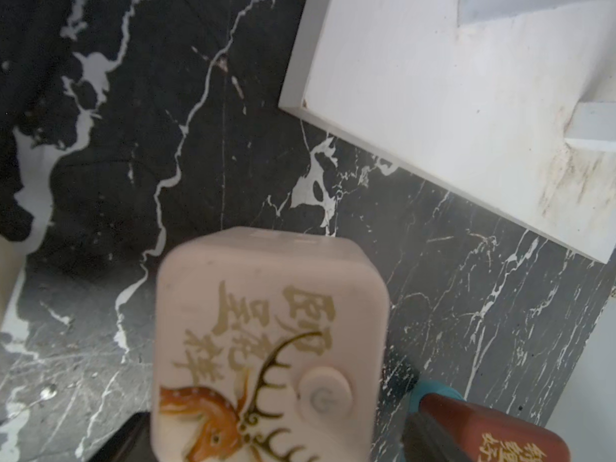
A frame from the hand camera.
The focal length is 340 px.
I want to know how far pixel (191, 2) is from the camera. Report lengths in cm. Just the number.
10.5

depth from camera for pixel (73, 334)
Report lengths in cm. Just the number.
10.6

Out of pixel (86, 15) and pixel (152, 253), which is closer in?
pixel (86, 15)

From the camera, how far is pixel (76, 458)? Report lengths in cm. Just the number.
11.6

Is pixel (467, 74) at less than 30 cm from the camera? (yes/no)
yes

